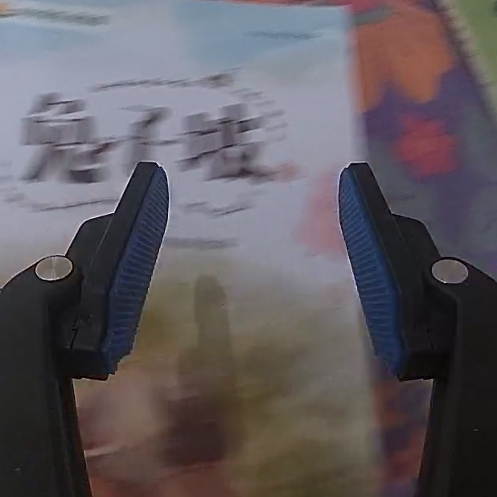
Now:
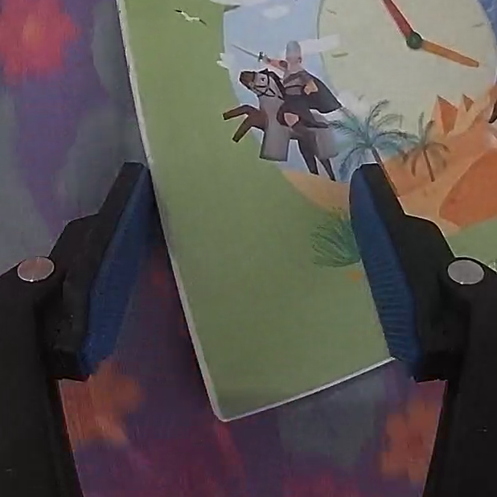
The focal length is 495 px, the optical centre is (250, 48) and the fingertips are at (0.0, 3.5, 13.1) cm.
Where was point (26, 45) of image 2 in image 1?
[429, 154]
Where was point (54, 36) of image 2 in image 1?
[444, 146]
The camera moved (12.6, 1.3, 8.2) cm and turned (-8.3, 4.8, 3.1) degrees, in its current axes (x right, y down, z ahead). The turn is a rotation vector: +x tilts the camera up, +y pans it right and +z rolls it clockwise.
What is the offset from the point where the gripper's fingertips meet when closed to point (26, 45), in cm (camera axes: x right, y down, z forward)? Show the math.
Same point in image 1: (429, 154)
Lens distortion: too large to triangulate
Depth ≈ 13.0 cm
Right of the camera ≈ -6.4 cm
Down from the camera ≈ -0.1 cm
Offset = (right, down, depth) - fingertips = (-6.4, -0.1, 13.0) - (0.0, 3.5, 13.1) = (-6.4, -3.6, -0.1) cm
Is that point where the fingertips would close? no
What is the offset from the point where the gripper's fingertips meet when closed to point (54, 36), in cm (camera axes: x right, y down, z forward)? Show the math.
Same point in image 1: (444, 146)
Lens distortion: too large to triangulate
Depth ≈ 13.3 cm
Right of the camera ≈ -5.6 cm
Down from the camera ≈ -0.4 cm
Offset = (right, down, depth) - fingertips = (-5.6, -0.4, 13.3) - (0.0, 3.5, 13.1) = (-5.6, -3.9, 0.2) cm
Is that point where the fingertips would close? no
